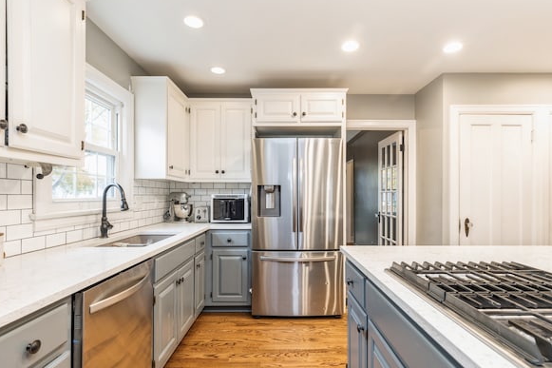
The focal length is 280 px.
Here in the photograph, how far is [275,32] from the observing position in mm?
2147

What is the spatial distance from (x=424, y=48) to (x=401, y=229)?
2.03 metres

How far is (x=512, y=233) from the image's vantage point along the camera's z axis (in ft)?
9.03

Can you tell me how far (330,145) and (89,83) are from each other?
2.03 metres

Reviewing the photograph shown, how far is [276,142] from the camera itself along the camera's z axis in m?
2.74

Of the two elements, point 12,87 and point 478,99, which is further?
point 478,99

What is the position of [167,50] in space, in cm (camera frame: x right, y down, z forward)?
(-93, -114, 243)

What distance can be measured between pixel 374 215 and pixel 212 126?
11.1ft

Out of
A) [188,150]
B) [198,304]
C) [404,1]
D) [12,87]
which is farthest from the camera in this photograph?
[188,150]

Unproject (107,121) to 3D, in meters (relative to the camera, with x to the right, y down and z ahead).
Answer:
(-1.42, -0.53, 2.37)

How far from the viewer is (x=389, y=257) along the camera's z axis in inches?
56.7

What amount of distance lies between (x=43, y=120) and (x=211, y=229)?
70.9 inches

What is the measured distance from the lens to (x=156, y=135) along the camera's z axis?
260cm

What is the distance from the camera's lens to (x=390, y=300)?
3.32ft

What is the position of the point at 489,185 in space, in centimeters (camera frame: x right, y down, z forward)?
(217, 2, 277)

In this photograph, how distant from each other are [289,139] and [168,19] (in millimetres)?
1361

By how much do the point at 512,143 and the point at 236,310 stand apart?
3.33 metres

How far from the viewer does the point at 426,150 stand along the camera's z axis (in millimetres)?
3133

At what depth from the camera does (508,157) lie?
9.12 feet

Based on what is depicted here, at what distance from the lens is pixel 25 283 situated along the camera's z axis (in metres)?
1.01

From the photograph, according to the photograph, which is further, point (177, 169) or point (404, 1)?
point (177, 169)

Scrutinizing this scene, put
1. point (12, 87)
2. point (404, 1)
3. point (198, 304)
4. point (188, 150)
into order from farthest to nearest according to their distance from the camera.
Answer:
point (188, 150) > point (198, 304) > point (404, 1) > point (12, 87)

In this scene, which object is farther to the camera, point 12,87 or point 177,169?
point 177,169
